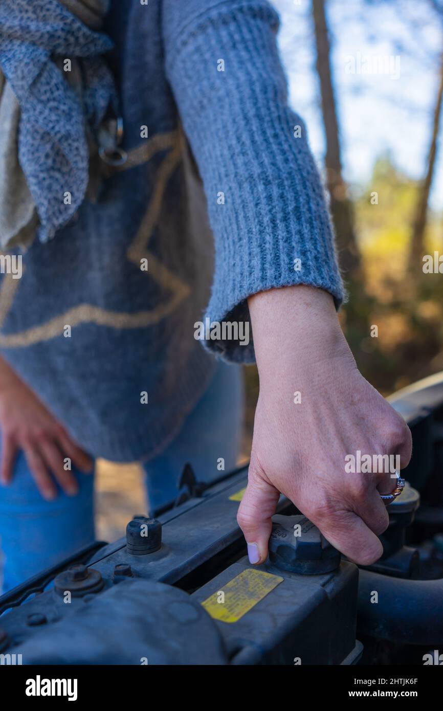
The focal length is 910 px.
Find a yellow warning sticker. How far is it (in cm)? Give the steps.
Pixel: (240, 594)
Edge pixels: (209, 614), (279, 575)
Size in pixels = √((279 − 209)² + (614 − 575)²) = 80 px
Actual size ≈ 5.0 cm
Distance = focal length × actual size ÷ size in pixels = 910 × 5.0 ÷ 80 = 56.9 cm
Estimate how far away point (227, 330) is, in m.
0.668
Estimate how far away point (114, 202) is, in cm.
85.2
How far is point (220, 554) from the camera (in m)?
0.636
